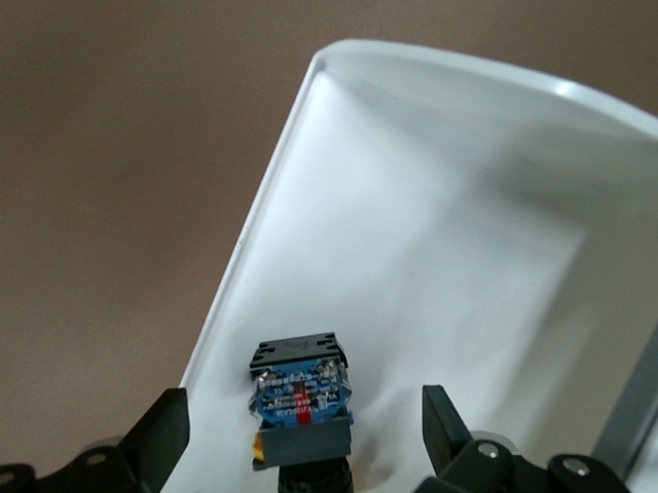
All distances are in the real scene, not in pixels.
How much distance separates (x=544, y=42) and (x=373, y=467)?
15.22 inches

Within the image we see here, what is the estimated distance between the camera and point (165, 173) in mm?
360

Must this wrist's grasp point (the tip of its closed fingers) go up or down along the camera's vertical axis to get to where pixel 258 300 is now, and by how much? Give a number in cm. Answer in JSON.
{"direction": "up", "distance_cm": 3.7}

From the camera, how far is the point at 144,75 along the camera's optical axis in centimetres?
35.1

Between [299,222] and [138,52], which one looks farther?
[138,52]

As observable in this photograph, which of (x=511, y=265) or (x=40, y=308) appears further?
(x=40, y=308)

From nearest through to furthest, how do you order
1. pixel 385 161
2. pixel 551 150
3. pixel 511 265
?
pixel 551 150 < pixel 385 161 < pixel 511 265

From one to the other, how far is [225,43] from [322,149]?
244 mm

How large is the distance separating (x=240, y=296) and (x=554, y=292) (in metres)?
0.161

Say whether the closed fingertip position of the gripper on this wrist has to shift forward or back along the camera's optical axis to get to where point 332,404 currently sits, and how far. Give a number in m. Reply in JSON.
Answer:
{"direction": "back", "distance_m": 0.022}

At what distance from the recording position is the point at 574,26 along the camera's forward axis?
36.5 centimetres

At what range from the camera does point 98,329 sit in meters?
0.372

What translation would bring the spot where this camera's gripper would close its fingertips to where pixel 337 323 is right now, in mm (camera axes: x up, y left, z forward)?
(24, -14, 24)

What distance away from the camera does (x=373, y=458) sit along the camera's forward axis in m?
0.193

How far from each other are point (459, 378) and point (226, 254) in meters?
0.239

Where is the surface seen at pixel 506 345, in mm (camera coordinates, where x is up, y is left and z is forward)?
(-52, -93, 211)

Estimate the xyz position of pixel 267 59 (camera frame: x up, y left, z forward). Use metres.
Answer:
(0.170, 0.057, 0.356)

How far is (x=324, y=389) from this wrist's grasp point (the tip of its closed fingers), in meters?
0.025

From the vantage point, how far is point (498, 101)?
13.0 centimetres

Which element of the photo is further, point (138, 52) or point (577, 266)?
point (138, 52)

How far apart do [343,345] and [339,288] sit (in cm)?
2.7

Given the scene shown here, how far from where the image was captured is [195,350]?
173 millimetres

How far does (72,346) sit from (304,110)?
1.137ft

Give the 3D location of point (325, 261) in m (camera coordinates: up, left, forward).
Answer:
(-0.006, 0.003, 0.184)

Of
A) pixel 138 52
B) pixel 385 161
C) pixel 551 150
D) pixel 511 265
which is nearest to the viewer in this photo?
pixel 551 150

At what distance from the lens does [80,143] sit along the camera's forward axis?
0.354m

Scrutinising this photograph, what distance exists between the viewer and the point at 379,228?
192 millimetres
